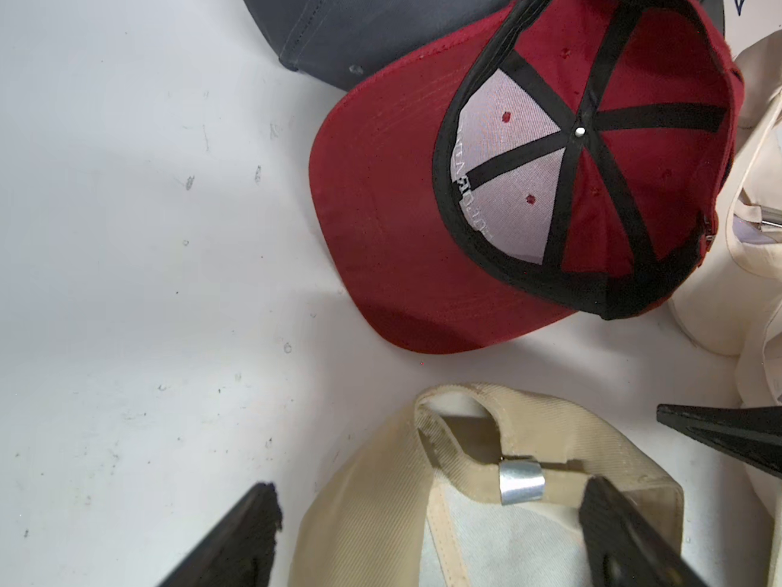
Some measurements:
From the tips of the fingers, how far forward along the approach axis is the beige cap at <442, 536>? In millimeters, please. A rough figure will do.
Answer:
Approx. 76 mm
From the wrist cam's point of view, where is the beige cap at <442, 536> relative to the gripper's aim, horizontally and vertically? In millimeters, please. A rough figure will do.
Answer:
9 mm right, 140 mm down
